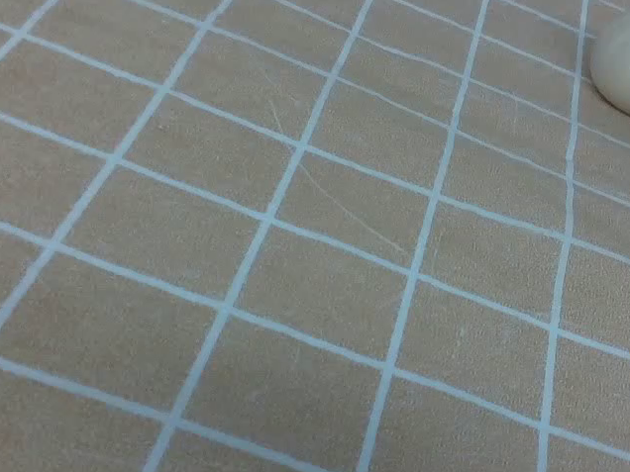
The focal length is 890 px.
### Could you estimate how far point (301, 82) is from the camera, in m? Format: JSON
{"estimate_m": 0.326}

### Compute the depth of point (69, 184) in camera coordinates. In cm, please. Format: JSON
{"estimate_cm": 26.3}

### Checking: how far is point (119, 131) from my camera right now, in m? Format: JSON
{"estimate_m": 0.283}

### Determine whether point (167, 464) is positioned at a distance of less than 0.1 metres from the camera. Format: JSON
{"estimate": false}

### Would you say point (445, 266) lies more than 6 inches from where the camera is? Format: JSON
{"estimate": true}

